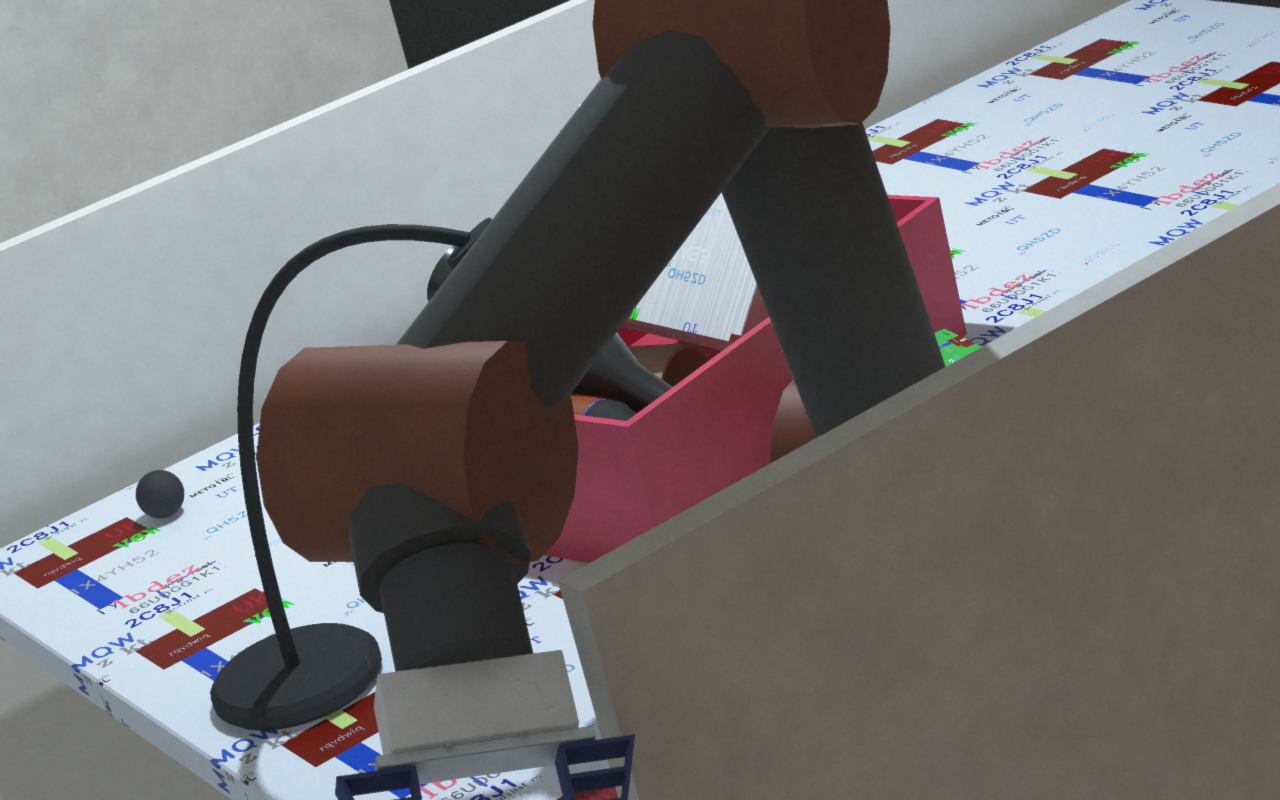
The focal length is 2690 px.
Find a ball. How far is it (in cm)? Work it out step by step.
Pixel: (160, 494)
Edges: (143, 477), (176, 510)
Apparent size = sqrt((176 - 143)**2 + (510 - 477)**2) = 47 px
True size ~ 3.9 cm
Depth = focal length * true size / apparent size = 2690 * 3.9 / 47 = 223.2 cm
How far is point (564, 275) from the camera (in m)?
1.30
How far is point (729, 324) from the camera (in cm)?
203.7
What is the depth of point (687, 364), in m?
2.14
